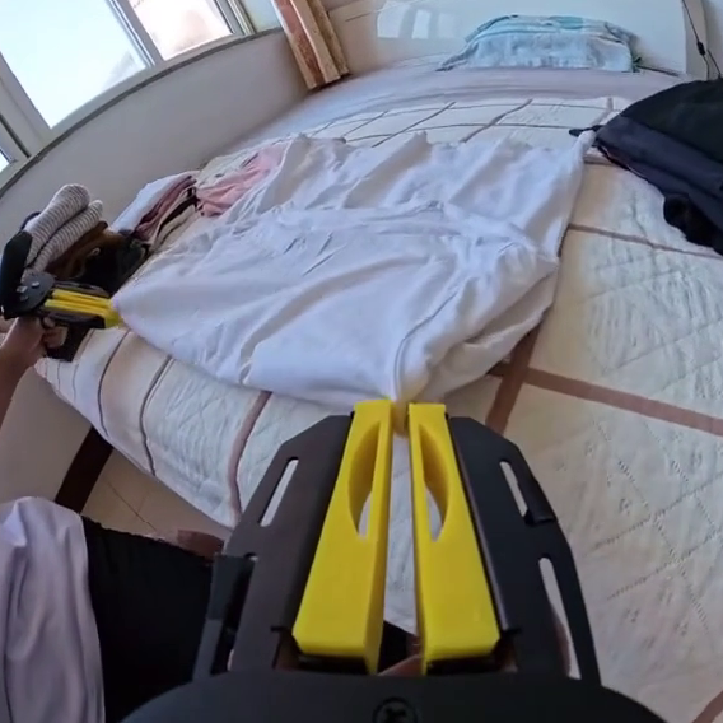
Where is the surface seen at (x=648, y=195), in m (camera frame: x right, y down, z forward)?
(0.345, -0.237, 0.347)

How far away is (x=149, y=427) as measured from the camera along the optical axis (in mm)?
409

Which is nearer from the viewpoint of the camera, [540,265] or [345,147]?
[540,265]

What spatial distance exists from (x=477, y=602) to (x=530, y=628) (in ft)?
0.038

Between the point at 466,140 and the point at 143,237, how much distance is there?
768 mm

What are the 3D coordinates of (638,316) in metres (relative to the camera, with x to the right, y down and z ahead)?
(0.213, -0.048, 0.233)

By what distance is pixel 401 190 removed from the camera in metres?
0.506

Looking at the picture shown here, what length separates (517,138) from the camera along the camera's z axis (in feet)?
1.834

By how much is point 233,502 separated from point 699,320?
43.7 centimetres

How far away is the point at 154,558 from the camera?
359 mm

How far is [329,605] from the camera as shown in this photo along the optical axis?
2.24 inches

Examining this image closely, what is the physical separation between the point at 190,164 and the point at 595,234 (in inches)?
72.50

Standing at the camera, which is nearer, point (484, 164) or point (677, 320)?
point (677, 320)

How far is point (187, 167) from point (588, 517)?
1.997m

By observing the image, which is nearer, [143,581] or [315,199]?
[143,581]

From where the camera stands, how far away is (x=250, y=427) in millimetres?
314

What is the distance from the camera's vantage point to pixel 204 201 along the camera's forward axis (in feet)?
2.577

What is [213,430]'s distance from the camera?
0.336 metres

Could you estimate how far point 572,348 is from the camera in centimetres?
23.6

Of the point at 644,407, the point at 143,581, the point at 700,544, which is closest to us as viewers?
the point at 700,544

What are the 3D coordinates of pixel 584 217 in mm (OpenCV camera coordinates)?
(239, -176, 346)

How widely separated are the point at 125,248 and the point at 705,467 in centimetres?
107.5

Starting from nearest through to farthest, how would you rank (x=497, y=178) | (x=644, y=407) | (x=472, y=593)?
(x=472, y=593) < (x=644, y=407) < (x=497, y=178)
